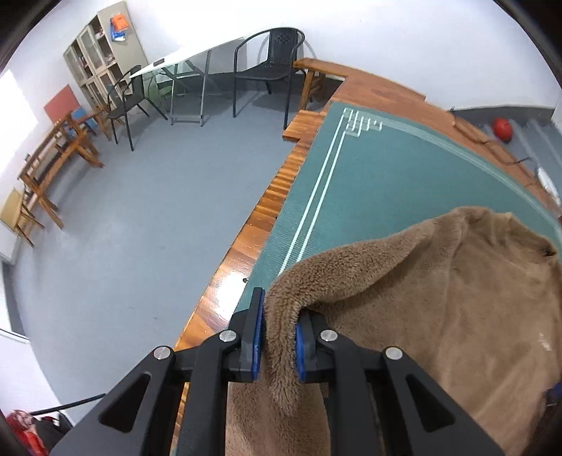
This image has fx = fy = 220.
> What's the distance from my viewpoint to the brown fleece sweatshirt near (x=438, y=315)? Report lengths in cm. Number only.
14.4
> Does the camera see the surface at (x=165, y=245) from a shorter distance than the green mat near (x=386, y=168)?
No.
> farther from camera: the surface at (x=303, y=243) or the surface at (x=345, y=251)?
surface at (x=303, y=243)
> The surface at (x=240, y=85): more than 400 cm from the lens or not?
No.
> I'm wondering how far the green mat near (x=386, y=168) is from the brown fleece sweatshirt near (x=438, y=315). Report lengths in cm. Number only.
21.3
